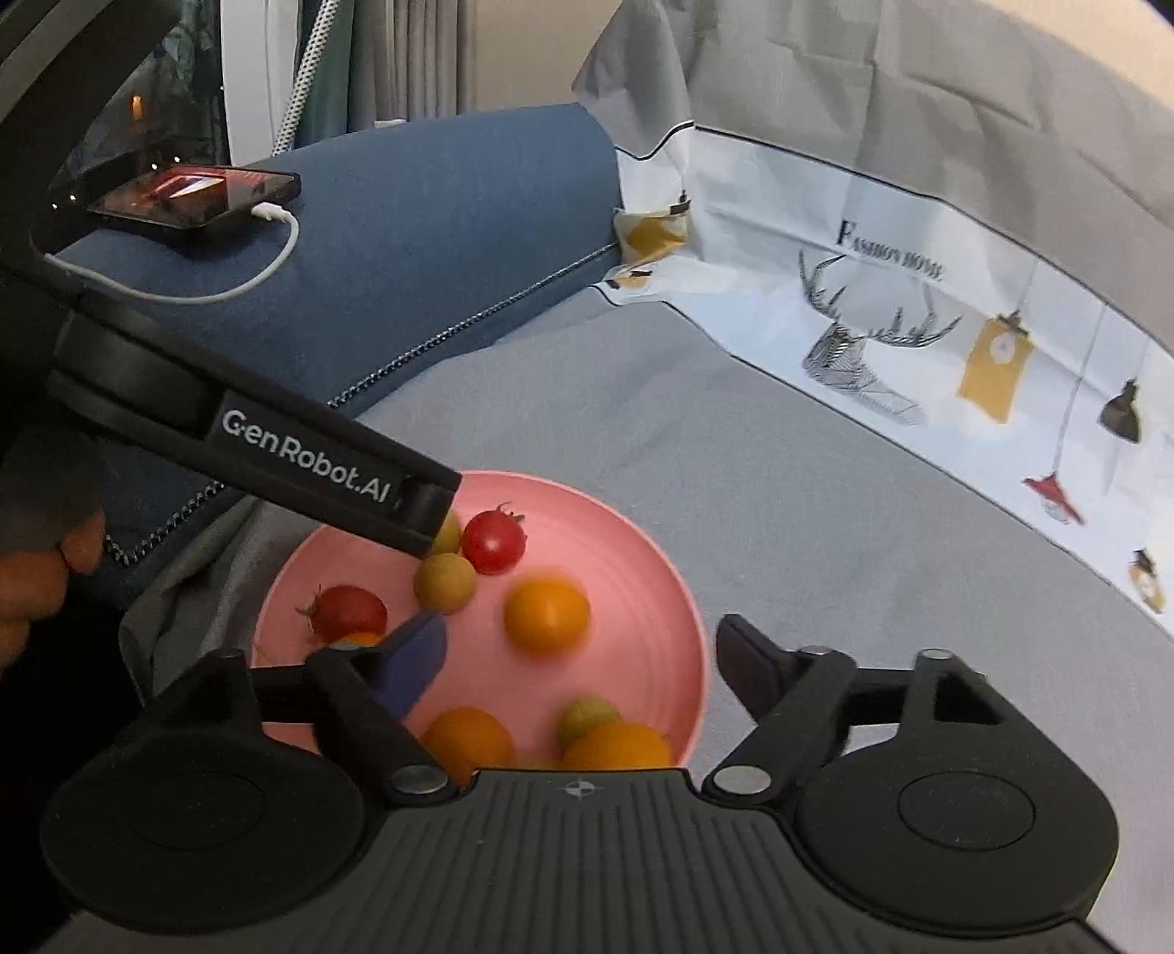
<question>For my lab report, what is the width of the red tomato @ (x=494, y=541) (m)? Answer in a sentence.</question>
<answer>The estimated width of the red tomato @ (x=494, y=541) is 0.032 meters.</answer>
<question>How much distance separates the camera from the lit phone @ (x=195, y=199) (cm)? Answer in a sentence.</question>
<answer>The lit phone @ (x=195, y=199) is at a depth of 20.6 centimeters.</answer>
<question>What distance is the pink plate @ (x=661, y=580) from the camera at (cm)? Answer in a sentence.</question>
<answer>In camera coordinates, the pink plate @ (x=661, y=580) has a depth of 25.5 centimeters.</answer>
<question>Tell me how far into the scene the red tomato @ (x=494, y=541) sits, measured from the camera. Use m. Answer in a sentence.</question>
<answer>In camera coordinates, the red tomato @ (x=494, y=541) has a depth of 0.260 meters.</answer>
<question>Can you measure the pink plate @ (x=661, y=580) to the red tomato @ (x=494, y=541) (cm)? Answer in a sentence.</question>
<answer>The pink plate @ (x=661, y=580) and the red tomato @ (x=494, y=541) are 8.1 centimeters apart.</answer>
